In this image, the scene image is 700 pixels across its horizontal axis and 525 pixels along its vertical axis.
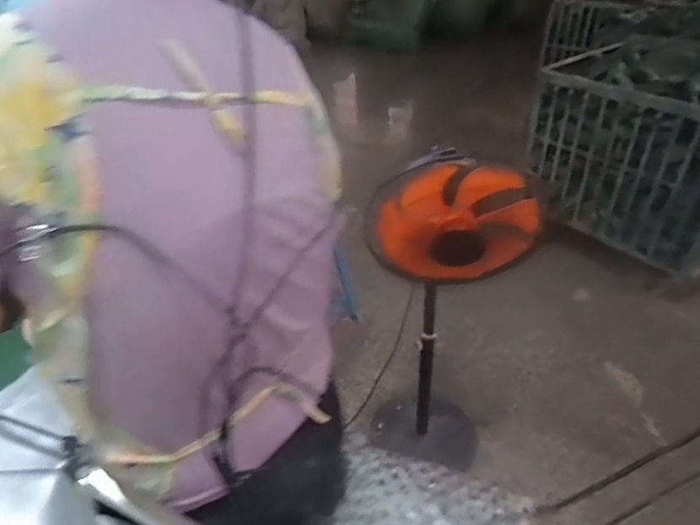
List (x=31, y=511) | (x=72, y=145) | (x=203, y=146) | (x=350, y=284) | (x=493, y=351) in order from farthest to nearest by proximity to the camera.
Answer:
1. (x=350, y=284)
2. (x=493, y=351)
3. (x=31, y=511)
4. (x=203, y=146)
5. (x=72, y=145)

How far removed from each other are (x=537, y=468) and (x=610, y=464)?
0.205 m

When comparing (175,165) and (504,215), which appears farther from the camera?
(504,215)

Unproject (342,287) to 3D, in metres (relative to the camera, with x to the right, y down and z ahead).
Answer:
(-0.029, 0.102, 2.028)

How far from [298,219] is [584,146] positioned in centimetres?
200.3

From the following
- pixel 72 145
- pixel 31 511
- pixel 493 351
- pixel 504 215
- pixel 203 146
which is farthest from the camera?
pixel 493 351

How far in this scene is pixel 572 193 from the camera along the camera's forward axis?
7.589 ft

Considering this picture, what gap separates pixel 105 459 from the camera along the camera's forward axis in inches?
19.79

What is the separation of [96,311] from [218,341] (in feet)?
0.353

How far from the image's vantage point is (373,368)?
1.939m

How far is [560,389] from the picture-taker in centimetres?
171.6

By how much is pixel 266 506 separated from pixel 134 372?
409 millimetres

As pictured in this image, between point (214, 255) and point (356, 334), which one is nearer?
point (214, 255)

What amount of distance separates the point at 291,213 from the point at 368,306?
5.046 feet

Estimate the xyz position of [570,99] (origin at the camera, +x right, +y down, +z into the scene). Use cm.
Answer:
(93.5, -69.2, 209.5)

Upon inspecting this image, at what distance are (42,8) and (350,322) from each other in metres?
1.720

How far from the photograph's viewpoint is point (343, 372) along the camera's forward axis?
6.475 ft

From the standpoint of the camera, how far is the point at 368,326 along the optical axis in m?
2.036

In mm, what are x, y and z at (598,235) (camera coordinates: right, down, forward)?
(1103, -122, 2196)

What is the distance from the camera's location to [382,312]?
6.601ft

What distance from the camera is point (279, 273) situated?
0.518 metres

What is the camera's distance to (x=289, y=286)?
0.544 metres

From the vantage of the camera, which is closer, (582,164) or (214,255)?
(214,255)
